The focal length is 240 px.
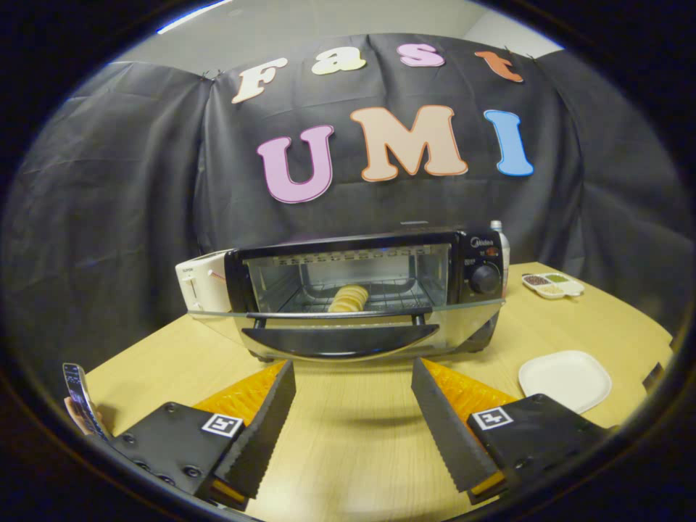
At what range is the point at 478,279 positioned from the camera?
24.4 centimetres

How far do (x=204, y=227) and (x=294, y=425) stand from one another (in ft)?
3.048

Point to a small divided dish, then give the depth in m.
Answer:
(553,283), 0.435 m

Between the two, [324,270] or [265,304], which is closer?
[265,304]

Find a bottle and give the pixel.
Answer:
[504, 249]

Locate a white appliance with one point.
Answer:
[204, 283]

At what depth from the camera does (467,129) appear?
1.992 feet

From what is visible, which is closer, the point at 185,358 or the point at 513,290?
the point at 185,358

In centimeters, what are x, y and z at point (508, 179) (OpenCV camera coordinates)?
(53.8, -32.4, 62.4)

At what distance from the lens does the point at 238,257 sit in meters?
0.277

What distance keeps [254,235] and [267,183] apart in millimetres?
229

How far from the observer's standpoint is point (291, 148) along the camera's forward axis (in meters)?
0.737

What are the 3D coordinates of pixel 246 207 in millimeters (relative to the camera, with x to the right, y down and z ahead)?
(-378, -231, 814)

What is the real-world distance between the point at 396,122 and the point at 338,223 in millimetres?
448

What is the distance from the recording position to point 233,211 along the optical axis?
827 millimetres

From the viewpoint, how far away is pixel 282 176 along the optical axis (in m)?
0.765

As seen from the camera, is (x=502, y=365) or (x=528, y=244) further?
(x=528, y=244)

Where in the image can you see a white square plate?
[565, 380]

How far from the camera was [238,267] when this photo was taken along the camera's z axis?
0.906 feet

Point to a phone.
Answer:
(77, 394)

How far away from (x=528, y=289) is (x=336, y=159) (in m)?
0.722

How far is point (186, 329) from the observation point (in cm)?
46.8
